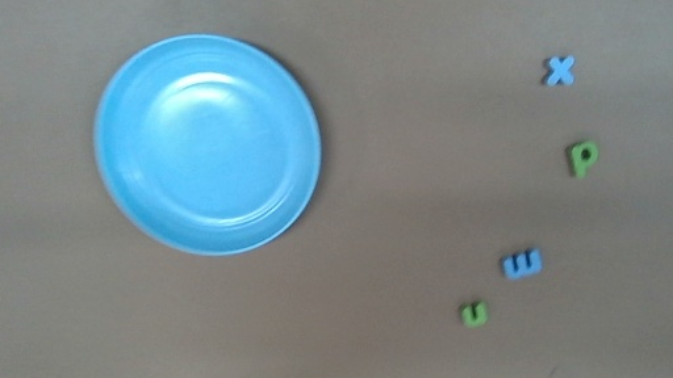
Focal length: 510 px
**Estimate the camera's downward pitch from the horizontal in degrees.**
76

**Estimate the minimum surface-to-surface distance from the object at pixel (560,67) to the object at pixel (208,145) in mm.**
213

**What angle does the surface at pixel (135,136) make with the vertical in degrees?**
76

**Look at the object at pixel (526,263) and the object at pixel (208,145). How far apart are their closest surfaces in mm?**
209

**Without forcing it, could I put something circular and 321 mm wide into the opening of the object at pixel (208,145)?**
no

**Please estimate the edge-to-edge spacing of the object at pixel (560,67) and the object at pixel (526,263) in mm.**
162

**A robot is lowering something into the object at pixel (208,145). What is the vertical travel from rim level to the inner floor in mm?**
23

